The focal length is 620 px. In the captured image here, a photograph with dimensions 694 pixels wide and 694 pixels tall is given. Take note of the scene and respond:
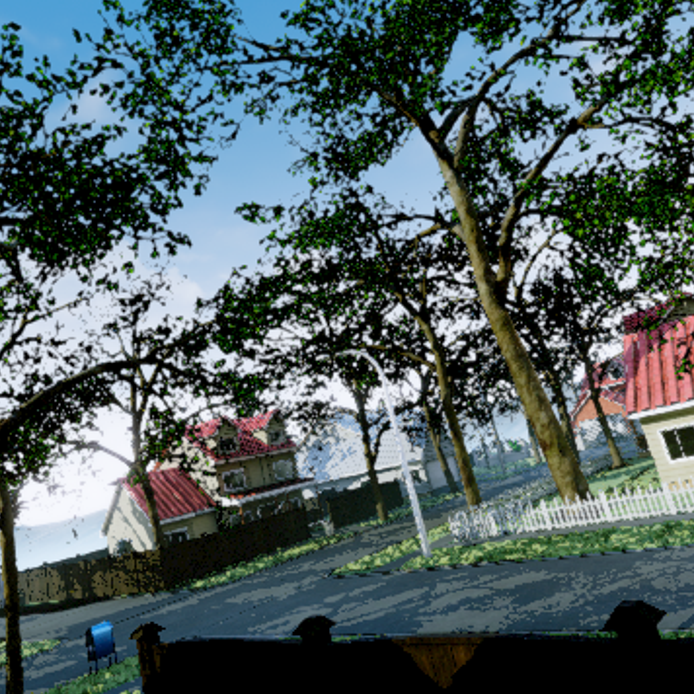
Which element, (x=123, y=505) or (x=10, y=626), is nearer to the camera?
(x=10, y=626)

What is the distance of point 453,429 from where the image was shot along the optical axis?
115 feet

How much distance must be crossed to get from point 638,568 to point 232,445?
1334 inches

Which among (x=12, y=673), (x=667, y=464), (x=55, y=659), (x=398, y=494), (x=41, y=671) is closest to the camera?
(x=12, y=673)

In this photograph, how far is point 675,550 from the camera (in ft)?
57.8

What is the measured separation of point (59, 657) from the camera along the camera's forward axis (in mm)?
22747

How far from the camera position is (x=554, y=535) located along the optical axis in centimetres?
2308

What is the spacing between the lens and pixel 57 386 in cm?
1065

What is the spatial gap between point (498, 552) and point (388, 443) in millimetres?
36339

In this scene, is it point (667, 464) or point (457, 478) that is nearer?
point (667, 464)

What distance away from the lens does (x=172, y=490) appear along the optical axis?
44.1 meters

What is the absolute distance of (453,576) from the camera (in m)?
21.0

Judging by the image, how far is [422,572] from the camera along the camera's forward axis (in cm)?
2291

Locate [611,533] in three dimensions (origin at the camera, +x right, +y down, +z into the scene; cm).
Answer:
(863, 602, 2134)

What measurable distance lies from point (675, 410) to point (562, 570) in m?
10.8

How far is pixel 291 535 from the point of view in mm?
41795

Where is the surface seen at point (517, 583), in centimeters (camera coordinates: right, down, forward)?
(467, 647, 1797)

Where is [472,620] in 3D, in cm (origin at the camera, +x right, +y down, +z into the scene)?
(295, 644, 1546)

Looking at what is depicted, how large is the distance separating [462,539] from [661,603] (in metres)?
13.7

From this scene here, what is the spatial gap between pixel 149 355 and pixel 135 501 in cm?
3274

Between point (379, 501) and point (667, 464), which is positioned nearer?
point (667, 464)

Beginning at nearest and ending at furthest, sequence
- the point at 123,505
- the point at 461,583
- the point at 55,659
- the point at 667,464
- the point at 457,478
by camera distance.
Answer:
the point at 461,583 → the point at 55,659 → the point at 667,464 → the point at 123,505 → the point at 457,478

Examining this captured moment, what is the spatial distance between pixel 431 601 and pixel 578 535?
671 centimetres
